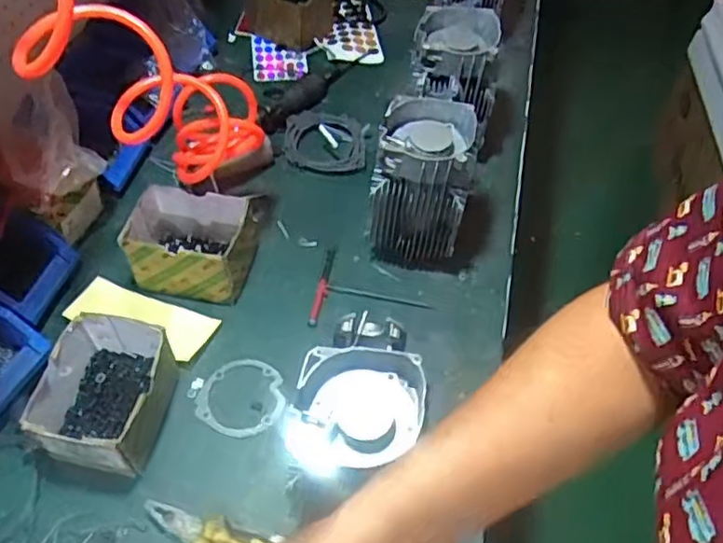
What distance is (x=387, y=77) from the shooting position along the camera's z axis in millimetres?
1142

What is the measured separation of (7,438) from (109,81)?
514 millimetres

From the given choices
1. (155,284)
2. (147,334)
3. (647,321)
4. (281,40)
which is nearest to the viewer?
(647,321)

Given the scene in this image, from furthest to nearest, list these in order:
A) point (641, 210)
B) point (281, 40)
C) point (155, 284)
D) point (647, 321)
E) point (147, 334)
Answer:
point (641, 210) → point (281, 40) → point (155, 284) → point (147, 334) → point (647, 321)

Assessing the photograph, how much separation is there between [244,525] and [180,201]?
415 millimetres

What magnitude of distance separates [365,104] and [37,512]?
0.753 meters

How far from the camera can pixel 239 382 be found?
793 mm

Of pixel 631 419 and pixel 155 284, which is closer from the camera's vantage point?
pixel 631 419

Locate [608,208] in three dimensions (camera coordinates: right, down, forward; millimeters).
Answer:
(831, -211, 2168)

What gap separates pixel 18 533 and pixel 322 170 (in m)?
0.615

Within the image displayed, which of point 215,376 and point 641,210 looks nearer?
point 215,376

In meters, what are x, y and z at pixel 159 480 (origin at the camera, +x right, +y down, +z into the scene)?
(-0.219, 0.227, 0.702)

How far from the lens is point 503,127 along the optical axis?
1.070m

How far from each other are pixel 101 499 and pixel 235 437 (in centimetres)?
15.3

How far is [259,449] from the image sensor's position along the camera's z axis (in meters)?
0.742

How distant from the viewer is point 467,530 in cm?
38.6

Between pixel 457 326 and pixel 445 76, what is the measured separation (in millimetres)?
339

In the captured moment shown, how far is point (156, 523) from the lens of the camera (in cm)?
67.4

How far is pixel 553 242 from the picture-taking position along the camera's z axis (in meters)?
2.174

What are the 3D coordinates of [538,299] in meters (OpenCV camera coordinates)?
(0.629, 0.097, 2.288)

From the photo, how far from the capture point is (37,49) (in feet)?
1.684

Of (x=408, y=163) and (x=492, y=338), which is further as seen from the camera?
(x=492, y=338)

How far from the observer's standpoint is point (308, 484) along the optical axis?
57.1 centimetres
